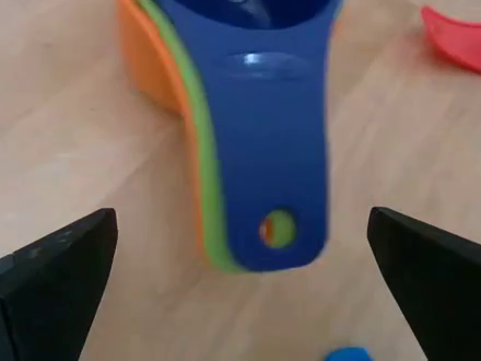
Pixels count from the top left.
1. If you listed the objects in the order a Hebrew reader scans a line, which comes first, the dark blue cup at <236, 33> or the orange cup at <142, 71>? Format: JSON
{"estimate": "the dark blue cup"}
2. If a sonar at the camera pinged, whose echo would come back first, the dark blue cup at <236, 33> or the orange cup at <142, 71>? Format: JSON
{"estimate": "the dark blue cup"}
3. Which side of the orange cup at <142, 71> would I tap, left or right as seen in the image, to move it closer to the dark blue cup at <236, 33>? Format: JSON
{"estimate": "left"}
